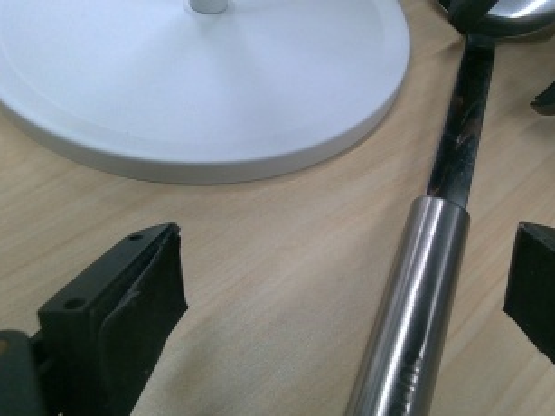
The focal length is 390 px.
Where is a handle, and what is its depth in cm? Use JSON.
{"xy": [391, 397], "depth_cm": 11.4}
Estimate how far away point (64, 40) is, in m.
0.169
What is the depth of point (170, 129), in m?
0.152
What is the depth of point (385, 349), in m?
0.123
